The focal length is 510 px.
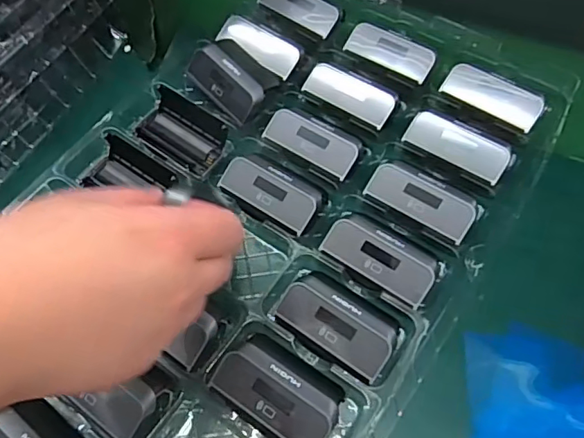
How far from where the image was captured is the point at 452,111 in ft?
1.417

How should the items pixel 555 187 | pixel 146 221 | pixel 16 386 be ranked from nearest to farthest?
pixel 16 386 < pixel 146 221 < pixel 555 187

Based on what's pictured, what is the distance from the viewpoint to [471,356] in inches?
13.48

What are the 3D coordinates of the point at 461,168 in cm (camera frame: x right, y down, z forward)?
(12.3, -3.7, 39.5)

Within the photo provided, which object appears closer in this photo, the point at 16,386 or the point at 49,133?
the point at 16,386

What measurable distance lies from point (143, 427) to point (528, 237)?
294 millimetres

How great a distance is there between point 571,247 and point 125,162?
0.334 meters

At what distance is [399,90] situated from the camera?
44.6cm

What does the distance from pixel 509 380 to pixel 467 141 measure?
171 mm

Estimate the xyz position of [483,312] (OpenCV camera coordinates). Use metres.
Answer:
(0.125, 0.062, 0.357)

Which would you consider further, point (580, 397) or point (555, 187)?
point (555, 187)

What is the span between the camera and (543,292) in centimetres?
36.5

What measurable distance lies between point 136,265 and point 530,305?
0.278 m

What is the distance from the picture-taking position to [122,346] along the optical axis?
19.8cm

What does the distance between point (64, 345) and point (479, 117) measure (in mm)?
361

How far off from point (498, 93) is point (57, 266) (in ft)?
1.205

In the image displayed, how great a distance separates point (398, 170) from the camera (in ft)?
1.254

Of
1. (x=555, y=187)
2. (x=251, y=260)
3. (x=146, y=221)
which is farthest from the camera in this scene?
(x=555, y=187)

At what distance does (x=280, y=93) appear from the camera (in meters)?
0.427

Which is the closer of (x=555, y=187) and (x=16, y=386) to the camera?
(x=16, y=386)

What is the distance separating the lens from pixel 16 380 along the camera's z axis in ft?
0.546

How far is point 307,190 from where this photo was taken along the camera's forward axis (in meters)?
0.373

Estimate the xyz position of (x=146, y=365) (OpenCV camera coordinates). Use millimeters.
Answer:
(-63, 63, 216)
